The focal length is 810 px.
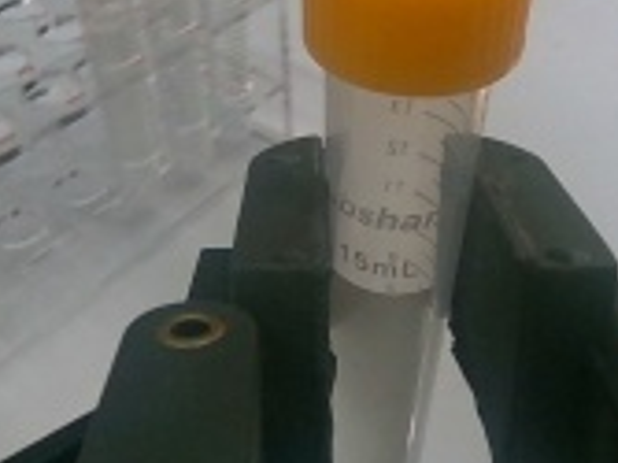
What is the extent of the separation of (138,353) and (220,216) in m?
0.229

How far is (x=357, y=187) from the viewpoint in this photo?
0.254 feet

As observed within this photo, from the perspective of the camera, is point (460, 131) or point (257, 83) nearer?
point (460, 131)

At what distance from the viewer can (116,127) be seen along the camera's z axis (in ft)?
0.824

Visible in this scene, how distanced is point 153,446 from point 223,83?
235mm

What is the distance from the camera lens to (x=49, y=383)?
24.6cm

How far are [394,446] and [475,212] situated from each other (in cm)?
3.6

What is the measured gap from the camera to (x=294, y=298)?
7.5 cm

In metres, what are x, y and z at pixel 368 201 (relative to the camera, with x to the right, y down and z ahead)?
(0.006, -0.003, 0.078)

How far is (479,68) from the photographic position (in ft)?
0.213

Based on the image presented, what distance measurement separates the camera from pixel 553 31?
384mm

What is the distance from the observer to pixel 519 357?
0.078 m

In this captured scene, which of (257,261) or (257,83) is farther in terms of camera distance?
(257,83)

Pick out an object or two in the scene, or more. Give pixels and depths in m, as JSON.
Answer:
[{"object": "orange cap", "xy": [412, 9], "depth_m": 0.060}]

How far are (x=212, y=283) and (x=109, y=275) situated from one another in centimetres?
19.5

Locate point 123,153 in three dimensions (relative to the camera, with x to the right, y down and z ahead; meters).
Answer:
(-0.059, -0.025, 0.260)

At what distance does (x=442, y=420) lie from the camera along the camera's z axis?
232 mm

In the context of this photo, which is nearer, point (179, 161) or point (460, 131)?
point (460, 131)
